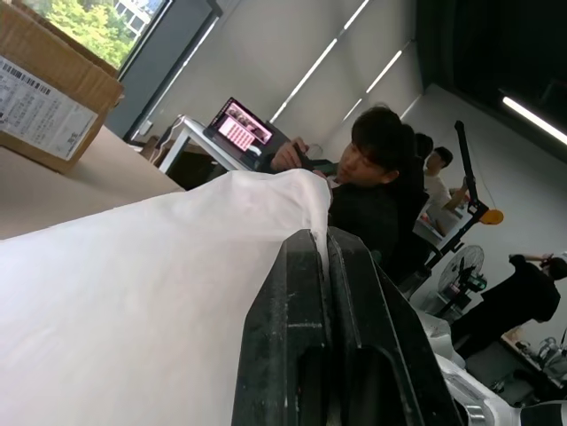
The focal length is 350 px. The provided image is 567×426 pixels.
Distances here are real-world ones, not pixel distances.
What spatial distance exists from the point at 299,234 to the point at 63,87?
15.68 inches

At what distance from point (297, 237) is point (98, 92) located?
389 millimetres

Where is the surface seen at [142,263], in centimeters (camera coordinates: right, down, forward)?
(-4.1, 1.4, 10.2)

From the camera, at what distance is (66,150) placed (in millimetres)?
410

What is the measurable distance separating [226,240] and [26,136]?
1.315 ft

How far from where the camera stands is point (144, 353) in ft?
0.267

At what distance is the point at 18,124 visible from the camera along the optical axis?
379 mm

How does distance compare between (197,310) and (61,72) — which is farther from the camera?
(61,72)

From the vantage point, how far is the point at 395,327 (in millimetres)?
62

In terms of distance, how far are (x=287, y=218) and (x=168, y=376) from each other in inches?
2.15

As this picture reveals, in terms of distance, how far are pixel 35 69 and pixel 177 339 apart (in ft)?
1.318

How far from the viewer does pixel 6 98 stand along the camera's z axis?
1.190ft

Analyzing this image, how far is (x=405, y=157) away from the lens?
40.87 inches

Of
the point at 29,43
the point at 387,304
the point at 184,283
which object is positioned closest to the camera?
the point at 387,304

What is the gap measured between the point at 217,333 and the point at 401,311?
4.3cm

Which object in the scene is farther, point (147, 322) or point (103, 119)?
point (103, 119)

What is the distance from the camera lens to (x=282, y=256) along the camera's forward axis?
0.258ft

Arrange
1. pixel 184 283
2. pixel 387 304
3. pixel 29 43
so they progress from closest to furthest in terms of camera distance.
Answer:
pixel 387 304 < pixel 184 283 < pixel 29 43

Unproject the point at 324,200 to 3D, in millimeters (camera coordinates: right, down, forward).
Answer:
(12, -4, 102)

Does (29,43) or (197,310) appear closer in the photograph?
(197,310)

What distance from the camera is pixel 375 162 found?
103.8 centimetres

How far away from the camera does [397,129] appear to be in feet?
3.367

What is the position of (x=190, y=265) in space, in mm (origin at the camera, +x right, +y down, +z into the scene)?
(-27, 15, 100)
